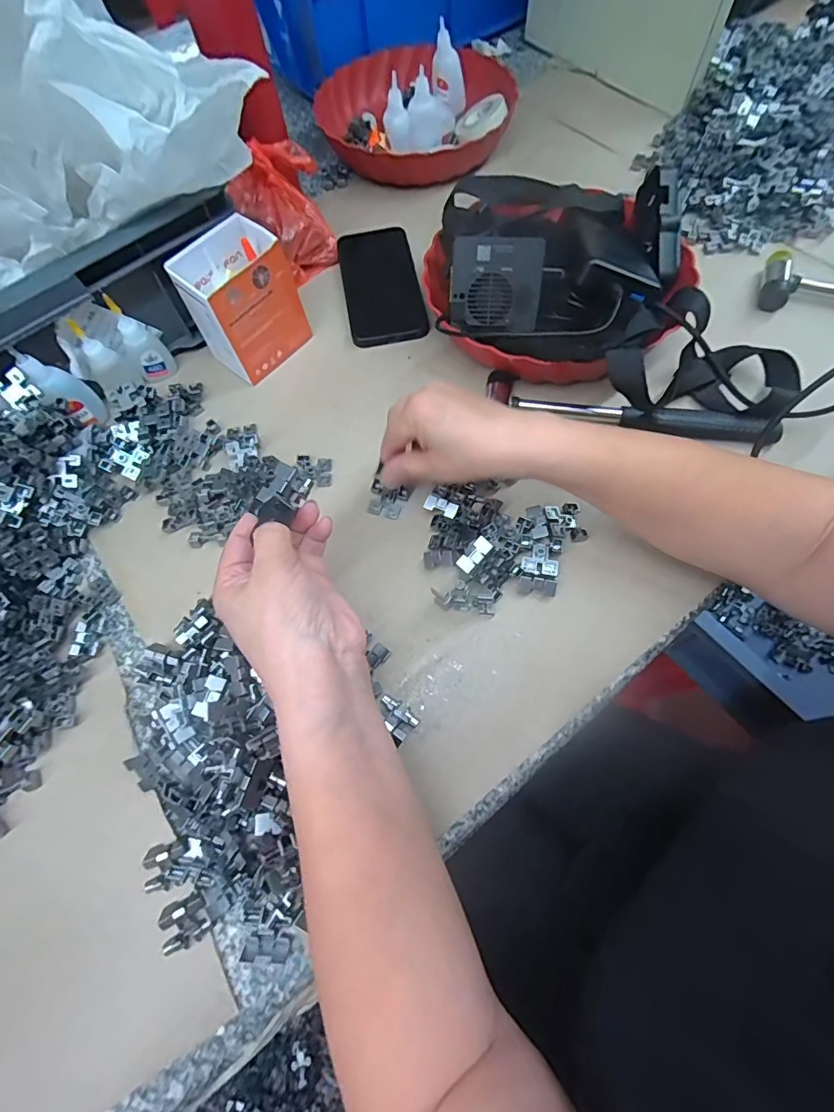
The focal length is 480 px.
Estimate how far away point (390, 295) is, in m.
0.506
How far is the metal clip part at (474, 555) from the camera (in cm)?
35.0
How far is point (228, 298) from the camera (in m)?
0.409
